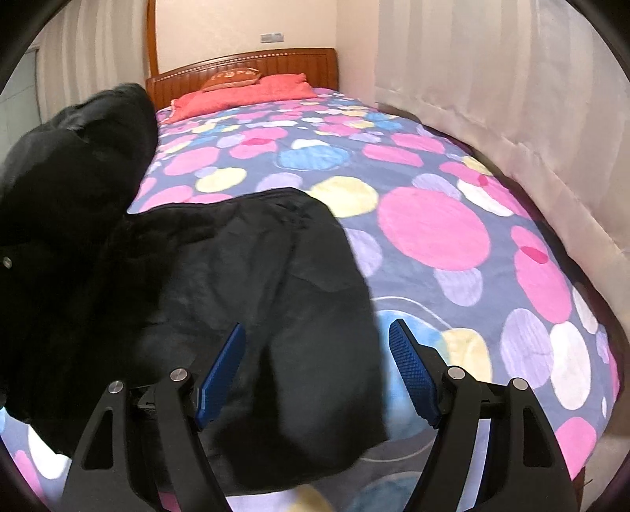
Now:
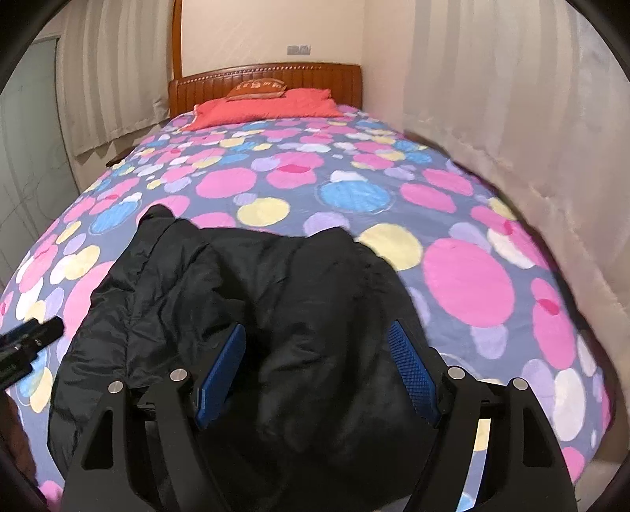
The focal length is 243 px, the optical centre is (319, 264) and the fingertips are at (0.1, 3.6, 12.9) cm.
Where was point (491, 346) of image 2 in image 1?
[463, 291]
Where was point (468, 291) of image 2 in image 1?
[432, 234]
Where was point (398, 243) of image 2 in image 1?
[352, 193]
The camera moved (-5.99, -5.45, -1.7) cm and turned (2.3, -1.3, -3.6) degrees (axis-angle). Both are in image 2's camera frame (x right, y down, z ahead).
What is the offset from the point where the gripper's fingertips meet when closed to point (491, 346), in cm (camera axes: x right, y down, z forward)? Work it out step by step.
Match in image 1: (463, 291)
Lens distortion: too large to triangulate
Depth ≈ 23.2 cm
Right of the camera ≈ 21.3 cm
Down from the camera ≈ 10.1 cm
From the fingertips = (right, down, depth) − fingertips = (21.3, 10.1, 23.2) − (0.1, 3.6, 12.9) = (21.2, 6.5, 10.3) cm
Would the fingertips close on that exact spot? no
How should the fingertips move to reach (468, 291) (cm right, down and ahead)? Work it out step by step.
Match in image 1: (432, 234)
Lens distortion: too large to triangulate
Depth ≈ 29.0 cm
Right of the camera ≈ 20.8 cm
Down from the camera ≈ 3.7 cm
From the fingertips = (right, down, depth) − fingertips = (20.8, 3.7, 29.0) − (0.1, 3.6, 12.9) = (20.7, 0.1, 16.1) cm
Would the fingertips close on that exact spot? no
